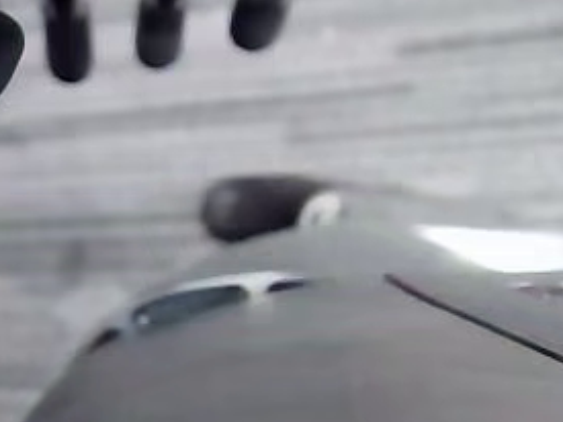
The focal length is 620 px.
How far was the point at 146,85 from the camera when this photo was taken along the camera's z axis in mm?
568

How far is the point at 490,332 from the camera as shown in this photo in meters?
0.143

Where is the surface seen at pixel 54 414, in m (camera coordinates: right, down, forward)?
(-0.038, 0.035, 0.102)

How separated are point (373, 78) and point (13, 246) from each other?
1.216ft

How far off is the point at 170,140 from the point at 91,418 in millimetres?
486

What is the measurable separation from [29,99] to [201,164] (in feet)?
0.618

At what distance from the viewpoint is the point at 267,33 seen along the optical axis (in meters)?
0.188

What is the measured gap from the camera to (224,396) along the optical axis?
0.338 ft

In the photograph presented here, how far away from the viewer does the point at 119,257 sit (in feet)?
1.874

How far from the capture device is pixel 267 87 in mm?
562

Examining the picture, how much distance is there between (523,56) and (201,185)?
279 mm

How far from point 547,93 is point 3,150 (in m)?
0.481

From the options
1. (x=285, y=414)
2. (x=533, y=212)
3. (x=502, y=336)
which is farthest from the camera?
(x=533, y=212)

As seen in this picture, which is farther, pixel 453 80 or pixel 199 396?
pixel 453 80

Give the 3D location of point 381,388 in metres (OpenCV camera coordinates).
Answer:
(0.015, 0.029, 0.113)

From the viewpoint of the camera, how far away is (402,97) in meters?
0.555

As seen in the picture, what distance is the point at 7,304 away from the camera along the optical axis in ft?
1.900

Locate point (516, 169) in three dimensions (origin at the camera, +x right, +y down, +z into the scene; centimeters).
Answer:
(17.9, -3.6, 55.0)

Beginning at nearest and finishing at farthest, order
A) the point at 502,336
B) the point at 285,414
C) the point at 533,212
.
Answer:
1. the point at 285,414
2. the point at 502,336
3. the point at 533,212

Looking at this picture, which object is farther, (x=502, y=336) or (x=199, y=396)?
(x=502, y=336)

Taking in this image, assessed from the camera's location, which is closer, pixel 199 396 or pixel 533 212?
pixel 199 396

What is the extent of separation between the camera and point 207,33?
0.564 m

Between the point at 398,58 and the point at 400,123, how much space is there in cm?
5.6
